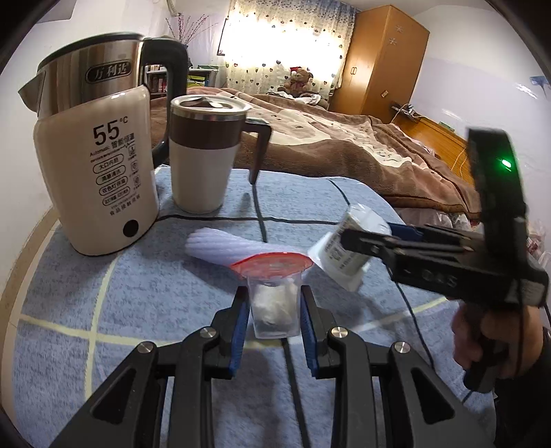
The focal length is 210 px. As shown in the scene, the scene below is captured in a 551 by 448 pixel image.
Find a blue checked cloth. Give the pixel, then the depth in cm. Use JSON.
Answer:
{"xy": [137, 286], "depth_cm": 16.4}

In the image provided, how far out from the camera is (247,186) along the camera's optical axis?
31.5 cm

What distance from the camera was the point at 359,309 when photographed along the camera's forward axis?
19.9cm

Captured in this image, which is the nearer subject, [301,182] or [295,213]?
[295,213]

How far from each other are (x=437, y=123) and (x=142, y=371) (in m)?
2.221

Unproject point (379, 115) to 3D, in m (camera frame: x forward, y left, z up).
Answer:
(1.686, -1.081, 1.229)

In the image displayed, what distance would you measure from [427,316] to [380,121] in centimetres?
199.9

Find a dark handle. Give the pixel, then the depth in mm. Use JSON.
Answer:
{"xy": [263, 141], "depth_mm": 242}

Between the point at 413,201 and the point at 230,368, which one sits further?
the point at 413,201

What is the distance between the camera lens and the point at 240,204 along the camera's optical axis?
0.288 meters

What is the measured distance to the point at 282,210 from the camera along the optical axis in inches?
11.59

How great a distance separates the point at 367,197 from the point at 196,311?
0.368 metres

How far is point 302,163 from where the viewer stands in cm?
50.4

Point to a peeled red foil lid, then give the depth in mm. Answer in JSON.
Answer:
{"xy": [272, 264], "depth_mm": 110}

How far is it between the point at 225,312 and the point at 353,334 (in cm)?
5.9

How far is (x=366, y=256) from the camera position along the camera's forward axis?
17.7cm

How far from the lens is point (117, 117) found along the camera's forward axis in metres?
0.118

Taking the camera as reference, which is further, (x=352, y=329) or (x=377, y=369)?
(x=352, y=329)

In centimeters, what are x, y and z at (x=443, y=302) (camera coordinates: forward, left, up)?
(22.5, -25.3, -9.6)

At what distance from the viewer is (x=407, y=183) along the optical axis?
60.2 centimetres
